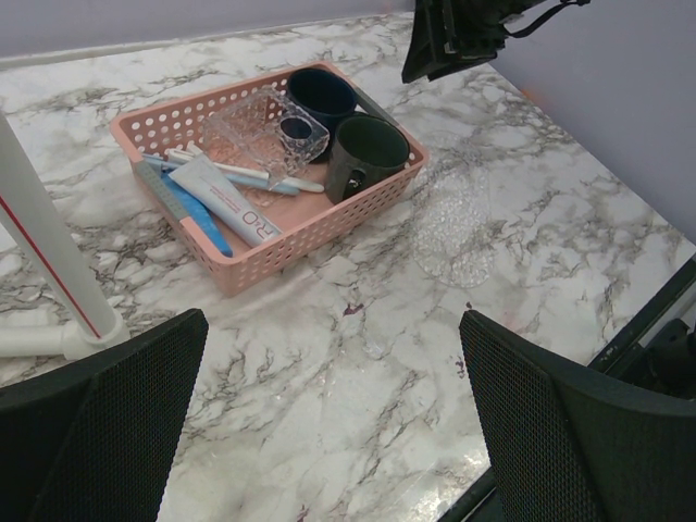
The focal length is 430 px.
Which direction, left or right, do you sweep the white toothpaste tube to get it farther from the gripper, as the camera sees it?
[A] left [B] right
[A] left
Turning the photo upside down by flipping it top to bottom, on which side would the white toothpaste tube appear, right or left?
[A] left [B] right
[A] left
